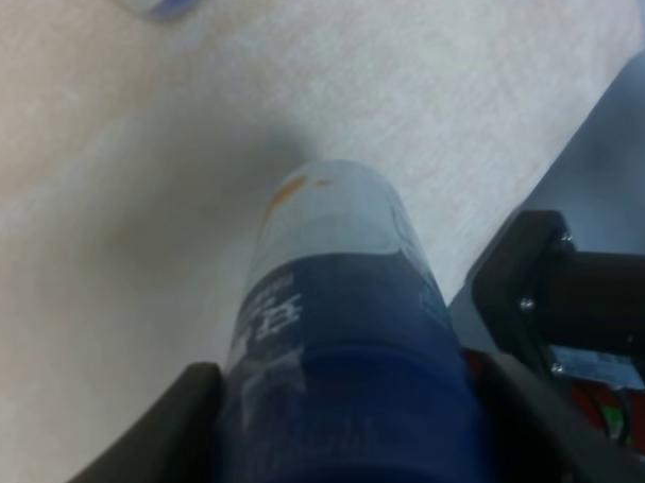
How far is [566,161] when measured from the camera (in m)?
0.540

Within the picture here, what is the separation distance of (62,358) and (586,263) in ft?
1.037

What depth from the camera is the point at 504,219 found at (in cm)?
48.4

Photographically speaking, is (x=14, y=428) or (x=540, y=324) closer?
(x=14, y=428)

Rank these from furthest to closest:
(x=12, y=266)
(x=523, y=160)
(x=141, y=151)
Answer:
1. (x=523, y=160)
2. (x=141, y=151)
3. (x=12, y=266)

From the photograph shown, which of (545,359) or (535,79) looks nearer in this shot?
(545,359)

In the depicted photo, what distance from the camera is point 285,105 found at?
13.86 inches

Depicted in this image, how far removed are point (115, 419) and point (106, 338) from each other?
0.131ft

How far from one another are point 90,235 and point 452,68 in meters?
0.265

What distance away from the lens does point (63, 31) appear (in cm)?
27.8

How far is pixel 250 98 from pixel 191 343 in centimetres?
13.0

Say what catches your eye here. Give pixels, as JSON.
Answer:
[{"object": "bottle", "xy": [336, 317]}]

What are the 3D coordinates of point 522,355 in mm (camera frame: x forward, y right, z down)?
(450, 138, 78)

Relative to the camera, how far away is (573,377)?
1.485 feet

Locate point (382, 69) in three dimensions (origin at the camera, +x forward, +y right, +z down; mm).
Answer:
(396, 36, -105)

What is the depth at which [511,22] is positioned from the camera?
1.550ft

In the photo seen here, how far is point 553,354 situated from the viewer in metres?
0.447

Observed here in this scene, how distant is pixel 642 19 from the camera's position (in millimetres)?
587
